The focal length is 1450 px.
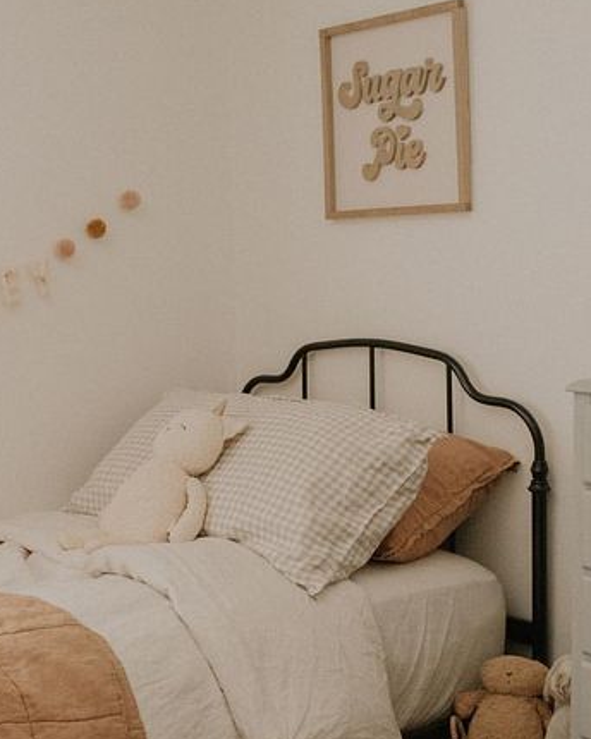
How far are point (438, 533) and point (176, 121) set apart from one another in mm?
1532

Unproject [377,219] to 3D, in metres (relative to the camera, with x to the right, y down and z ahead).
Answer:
(0.21, -0.39, 3.86)

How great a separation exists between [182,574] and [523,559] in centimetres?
94

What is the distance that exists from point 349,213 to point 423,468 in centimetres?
90

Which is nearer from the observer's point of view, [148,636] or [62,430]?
[148,636]

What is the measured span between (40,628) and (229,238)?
6.17 ft

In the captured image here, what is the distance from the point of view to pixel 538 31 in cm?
342

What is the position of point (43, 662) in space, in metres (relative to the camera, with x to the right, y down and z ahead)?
(-0.46, 0.53, 2.60)

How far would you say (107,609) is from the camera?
112 inches

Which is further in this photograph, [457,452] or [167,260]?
[167,260]

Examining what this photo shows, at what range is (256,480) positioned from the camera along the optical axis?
10.8 ft

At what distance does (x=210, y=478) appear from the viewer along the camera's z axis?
340 centimetres

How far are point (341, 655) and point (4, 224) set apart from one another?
1.57 meters

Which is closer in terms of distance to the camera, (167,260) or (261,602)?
(261,602)

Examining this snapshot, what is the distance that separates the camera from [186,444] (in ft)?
11.3

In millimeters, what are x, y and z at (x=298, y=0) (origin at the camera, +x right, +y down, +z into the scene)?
(4, -1006, 4055)

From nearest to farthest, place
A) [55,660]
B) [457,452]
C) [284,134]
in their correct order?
1. [55,660]
2. [457,452]
3. [284,134]

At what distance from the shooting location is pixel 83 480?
406 cm

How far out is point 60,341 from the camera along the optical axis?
3983 mm

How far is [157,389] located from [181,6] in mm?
1096

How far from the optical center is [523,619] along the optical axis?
3524 mm

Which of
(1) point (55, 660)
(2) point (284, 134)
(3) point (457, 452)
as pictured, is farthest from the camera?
(2) point (284, 134)

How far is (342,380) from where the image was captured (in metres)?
4.02
